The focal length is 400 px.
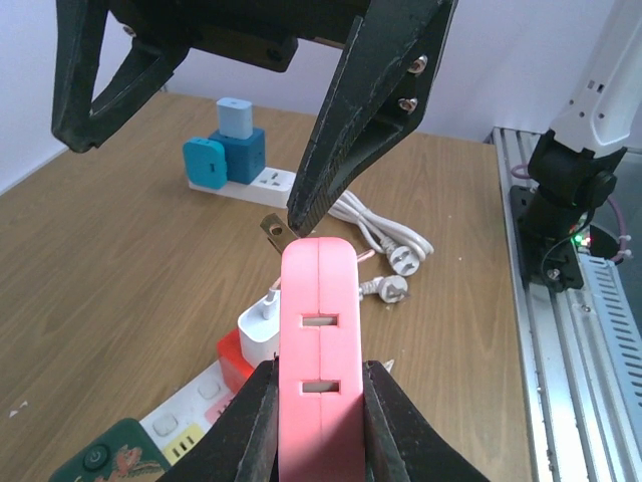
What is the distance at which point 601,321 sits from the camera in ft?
1.443

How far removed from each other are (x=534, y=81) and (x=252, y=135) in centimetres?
52.1

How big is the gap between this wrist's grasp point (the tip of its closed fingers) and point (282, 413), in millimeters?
22

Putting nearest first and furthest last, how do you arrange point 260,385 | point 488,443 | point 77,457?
point 260,385
point 77,457
point 488,443

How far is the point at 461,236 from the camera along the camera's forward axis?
537 millimetres

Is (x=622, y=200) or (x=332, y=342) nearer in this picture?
(x=332, y=342)

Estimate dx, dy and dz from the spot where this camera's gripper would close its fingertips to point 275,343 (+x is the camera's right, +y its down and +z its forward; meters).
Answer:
(-0.031, 0.033, 0.173)

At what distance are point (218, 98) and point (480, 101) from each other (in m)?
0.537

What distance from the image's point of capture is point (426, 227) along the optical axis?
54.7 centimetres

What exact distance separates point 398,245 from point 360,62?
1.258 feet

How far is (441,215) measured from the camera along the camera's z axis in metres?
0.568

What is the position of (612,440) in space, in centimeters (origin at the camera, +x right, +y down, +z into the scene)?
(26.1, 17.4, 34.7)

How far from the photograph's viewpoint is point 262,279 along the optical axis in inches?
18.27

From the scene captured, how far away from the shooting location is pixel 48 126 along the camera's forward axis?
0.611 meters

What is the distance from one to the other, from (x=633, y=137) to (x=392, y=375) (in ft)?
2.240

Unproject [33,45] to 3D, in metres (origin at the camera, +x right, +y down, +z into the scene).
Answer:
(-0.411, -0.286, 0.560)

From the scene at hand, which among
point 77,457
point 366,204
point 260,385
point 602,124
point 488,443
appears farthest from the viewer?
point 366,204

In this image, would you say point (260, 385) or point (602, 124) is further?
point (602, 124)

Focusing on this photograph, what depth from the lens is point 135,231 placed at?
1.683 feet

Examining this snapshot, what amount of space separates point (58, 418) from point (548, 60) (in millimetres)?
840

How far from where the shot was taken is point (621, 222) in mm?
549

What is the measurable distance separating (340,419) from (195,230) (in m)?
0.479

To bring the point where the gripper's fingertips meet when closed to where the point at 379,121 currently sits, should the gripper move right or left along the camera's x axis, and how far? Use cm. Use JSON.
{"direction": "right", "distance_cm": 2.3}

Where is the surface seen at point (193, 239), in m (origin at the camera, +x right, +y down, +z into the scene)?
(-0.163, -0.007, 0.507)

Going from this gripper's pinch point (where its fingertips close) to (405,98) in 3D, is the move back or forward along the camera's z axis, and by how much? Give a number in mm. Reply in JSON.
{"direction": "forward", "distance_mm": 50}

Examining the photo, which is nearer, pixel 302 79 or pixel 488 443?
pixel 488 443

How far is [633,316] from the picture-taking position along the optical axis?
0.447 meters
